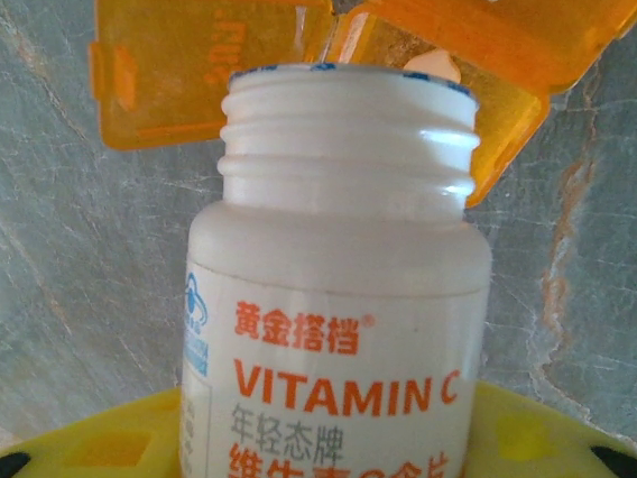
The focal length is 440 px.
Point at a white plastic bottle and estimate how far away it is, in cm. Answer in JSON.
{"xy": [339, 270], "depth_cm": 5.4}
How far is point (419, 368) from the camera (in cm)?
5.7
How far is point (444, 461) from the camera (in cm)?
6.2
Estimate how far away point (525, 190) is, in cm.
10.4
